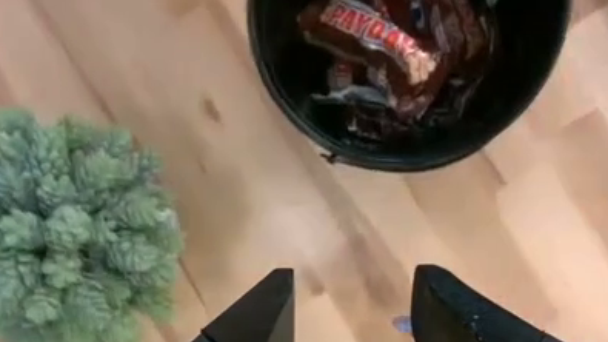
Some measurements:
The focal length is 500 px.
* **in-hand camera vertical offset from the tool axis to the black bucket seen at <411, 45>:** 4.6 centimeters up
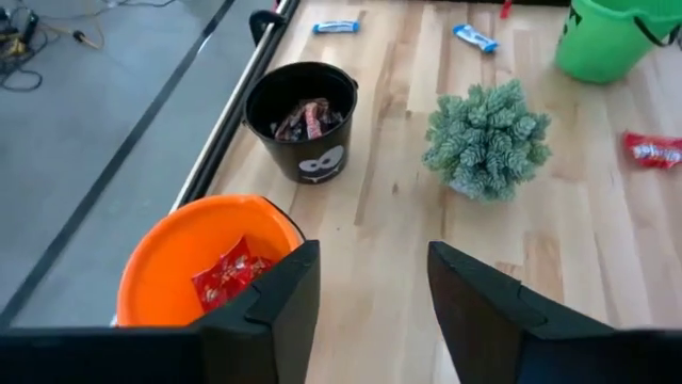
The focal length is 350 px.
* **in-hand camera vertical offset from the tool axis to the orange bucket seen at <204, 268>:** 15.5 centimeters down
